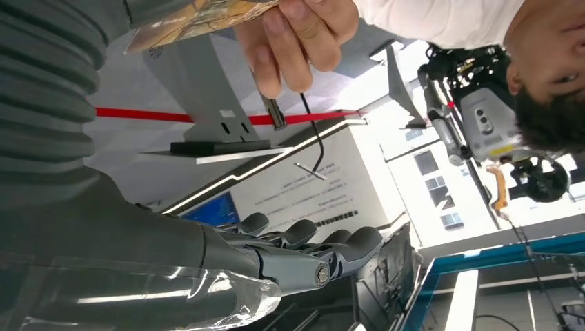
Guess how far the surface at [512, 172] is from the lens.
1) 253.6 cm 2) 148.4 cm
2)
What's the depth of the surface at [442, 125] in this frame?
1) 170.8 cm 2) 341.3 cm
1)
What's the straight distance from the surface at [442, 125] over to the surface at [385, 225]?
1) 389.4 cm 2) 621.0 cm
1)
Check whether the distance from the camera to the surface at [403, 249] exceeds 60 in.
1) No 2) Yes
2)
